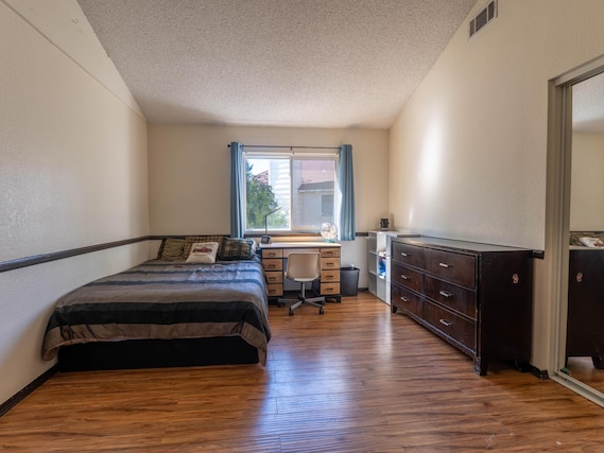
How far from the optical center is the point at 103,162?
117 inches

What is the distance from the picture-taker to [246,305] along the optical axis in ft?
7.73

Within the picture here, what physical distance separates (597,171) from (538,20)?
1.13 m

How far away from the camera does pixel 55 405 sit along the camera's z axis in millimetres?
1836

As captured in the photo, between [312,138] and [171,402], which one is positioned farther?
[312,138]

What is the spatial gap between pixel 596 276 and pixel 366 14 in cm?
275

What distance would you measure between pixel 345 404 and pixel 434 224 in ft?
7.79

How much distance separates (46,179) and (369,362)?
278cm

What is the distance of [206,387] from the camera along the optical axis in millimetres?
2070

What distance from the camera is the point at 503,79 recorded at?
8.45 ft

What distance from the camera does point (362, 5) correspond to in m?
2.73

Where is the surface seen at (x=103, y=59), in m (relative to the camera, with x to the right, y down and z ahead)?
(-1.93, -1.62, 2.90)

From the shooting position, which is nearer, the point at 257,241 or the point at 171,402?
the point at 171,402

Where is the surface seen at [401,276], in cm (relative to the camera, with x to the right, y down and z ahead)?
(110, 56, 349)

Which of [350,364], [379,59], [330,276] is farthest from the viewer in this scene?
[330,276]

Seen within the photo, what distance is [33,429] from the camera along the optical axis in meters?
1.62

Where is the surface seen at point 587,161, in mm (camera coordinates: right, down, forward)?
(1996, -454, 2262)

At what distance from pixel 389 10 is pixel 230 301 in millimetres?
2887

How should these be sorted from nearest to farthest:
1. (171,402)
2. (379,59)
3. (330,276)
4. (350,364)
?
1. (171,402)
2. (350,364)
3. (379,59)
4. (330,276)

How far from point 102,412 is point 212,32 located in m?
3.16

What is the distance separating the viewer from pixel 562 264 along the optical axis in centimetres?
222

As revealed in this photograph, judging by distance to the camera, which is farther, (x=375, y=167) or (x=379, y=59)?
(x=375, y=167)

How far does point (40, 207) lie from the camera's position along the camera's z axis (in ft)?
6.79
